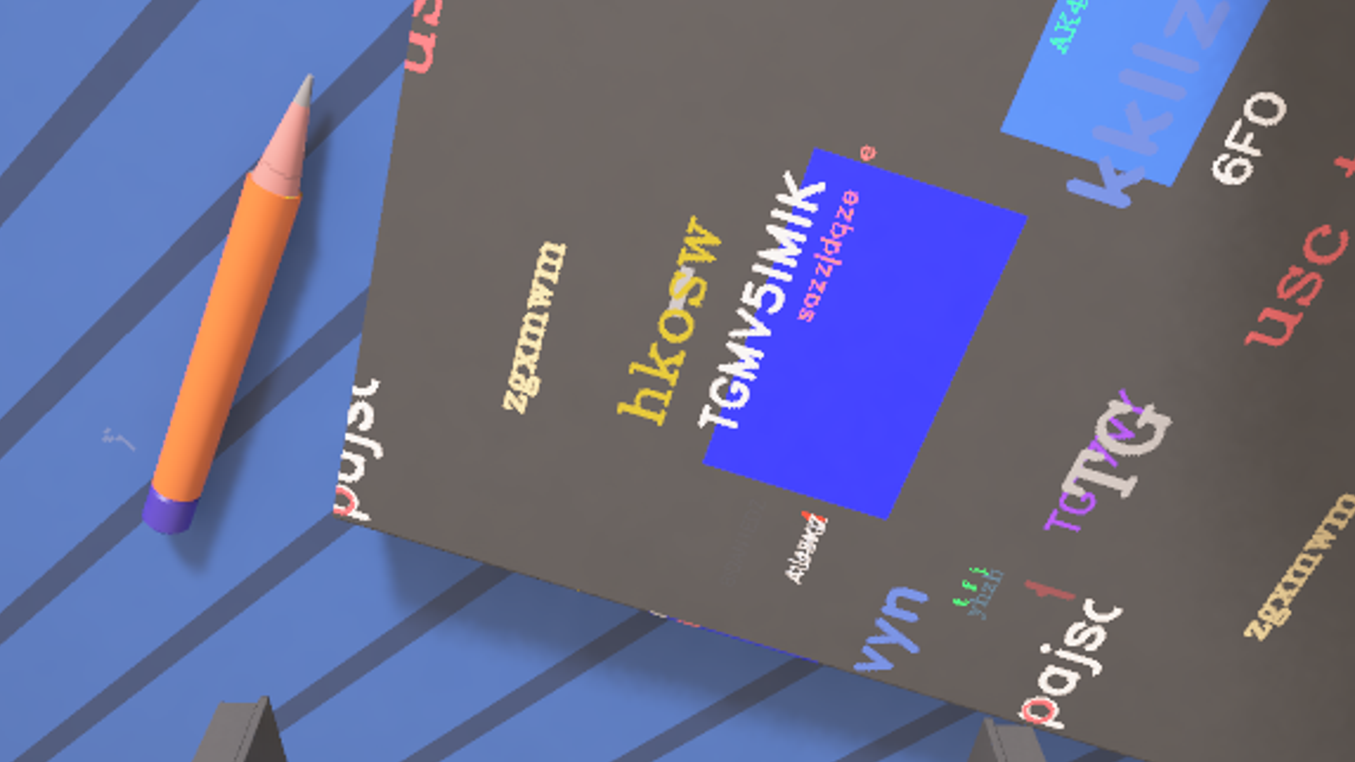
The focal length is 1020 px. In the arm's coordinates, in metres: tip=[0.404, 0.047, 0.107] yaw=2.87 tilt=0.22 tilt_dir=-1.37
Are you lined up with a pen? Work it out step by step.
Pen: pixel (230, 320)
Spot straight below the gripper: (651, 600)
Error right in the image: about -0.071 m
Error up in the image: about 0.039 m
Image right, in the arm's axes = (cos(yaw), sin(yaw)) = (cos(2.87), sin(2.87)) = (-0.963, 0.268)
Image up, in the arm's axes = (-sin(yaw), cos(yaw)) = (-0.268, -0.963)
Move = error right * image right + error up * image up = -0.071 * (-0.963, 0.268) + 0.039 * (-0.268, -0.963) = (0.058, -0.057) m
New position = tip + move = (0.404, 0.047) + (0.058, -0.057) = (0.462, -0.010) m
Distance to move = sqrt(0.058^2 + (-0.057)^2) = 0.081 m
Lined up (within 0.02 m)? 0.081 >= 0.02, so no
